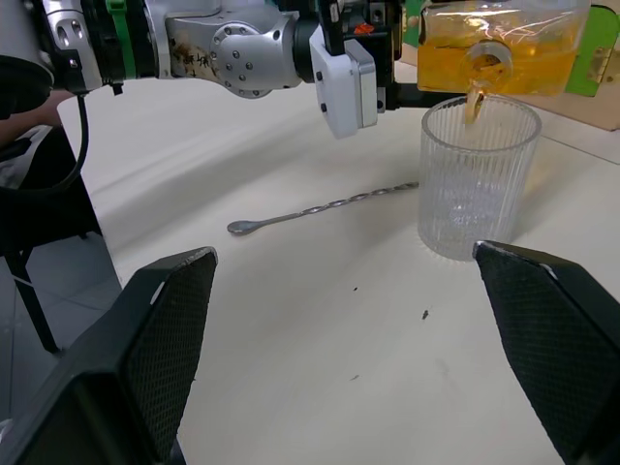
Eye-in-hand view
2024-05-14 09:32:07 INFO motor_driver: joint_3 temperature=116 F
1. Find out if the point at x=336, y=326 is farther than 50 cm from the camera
Nope.
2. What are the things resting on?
A white tabletop
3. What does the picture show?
A robot arm tips a bottle of amber liquid over a clear ribbed glass, with a twisted metal spoon lying nearby.
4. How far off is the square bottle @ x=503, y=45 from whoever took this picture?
Around 21.9 cm.
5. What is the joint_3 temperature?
The joint_3 temperature is 116 F.
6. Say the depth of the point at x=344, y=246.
Around 30.4 cm.
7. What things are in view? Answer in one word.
Barware
